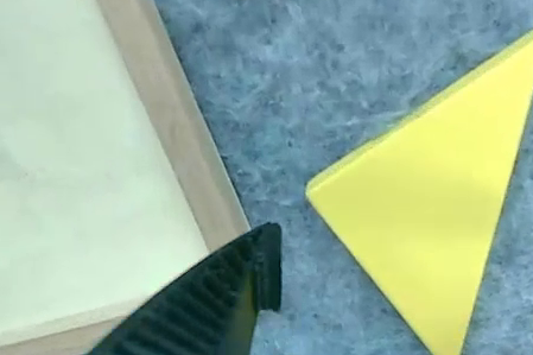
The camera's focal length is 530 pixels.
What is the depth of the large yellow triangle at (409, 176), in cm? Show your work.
Actual span ≈ 4.1 cm
Endpoints: (343, 158), (502, 203)
Apparent span = √((502 − 343)² + (203 − 158)²) = 165 px
Depth = focal length × actual span / apparent span = 530 × 4.1 / 165 = 13.2 cm
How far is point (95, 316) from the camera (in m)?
0.159
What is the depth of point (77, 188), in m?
0.149
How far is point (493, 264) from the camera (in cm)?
14.5
